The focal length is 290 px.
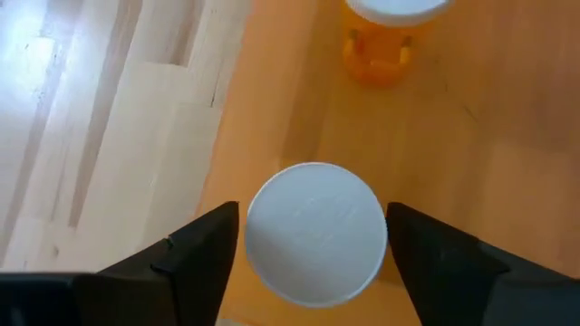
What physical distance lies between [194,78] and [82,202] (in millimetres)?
111

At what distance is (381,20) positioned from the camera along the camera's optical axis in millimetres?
110

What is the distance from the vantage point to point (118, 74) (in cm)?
20.3

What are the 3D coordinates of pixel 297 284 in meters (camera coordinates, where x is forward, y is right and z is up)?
(0.095, 0.002, -0.039)

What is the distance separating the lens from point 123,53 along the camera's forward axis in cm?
20.5

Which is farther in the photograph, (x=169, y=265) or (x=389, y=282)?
(x=389, y=282)

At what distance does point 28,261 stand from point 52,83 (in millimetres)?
124

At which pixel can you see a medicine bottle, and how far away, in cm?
(315,232), 9.8 cm

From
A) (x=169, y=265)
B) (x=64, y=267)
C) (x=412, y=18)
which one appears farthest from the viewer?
(x=64, y=267)

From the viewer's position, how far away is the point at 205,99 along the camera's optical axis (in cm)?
19.0

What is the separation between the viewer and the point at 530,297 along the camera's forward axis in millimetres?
50

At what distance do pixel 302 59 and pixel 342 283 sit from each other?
0.137m

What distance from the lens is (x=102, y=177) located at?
194mm

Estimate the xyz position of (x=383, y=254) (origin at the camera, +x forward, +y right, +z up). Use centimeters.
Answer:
(9.4, 2.9, -2.9)

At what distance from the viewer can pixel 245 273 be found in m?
0.168

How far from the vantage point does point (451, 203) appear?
0.515 ft

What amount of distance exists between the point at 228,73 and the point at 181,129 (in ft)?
0.154

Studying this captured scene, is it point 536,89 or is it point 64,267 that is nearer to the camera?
point 536,89
